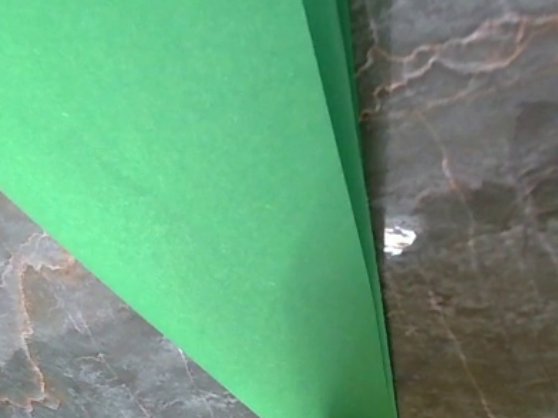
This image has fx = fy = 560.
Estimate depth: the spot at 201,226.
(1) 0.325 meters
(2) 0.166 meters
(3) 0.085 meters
(3) 0.085 meters
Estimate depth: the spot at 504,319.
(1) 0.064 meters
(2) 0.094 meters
(1) 0.064 meters
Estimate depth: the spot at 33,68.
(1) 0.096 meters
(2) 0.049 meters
(1) 0.096 meters
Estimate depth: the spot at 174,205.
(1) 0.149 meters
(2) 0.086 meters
(2) 0.086 meters
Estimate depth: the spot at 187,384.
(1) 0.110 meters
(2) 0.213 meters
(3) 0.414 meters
(1) 0.110 meters
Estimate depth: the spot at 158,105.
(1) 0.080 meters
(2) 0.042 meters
(1) 0.080 meters
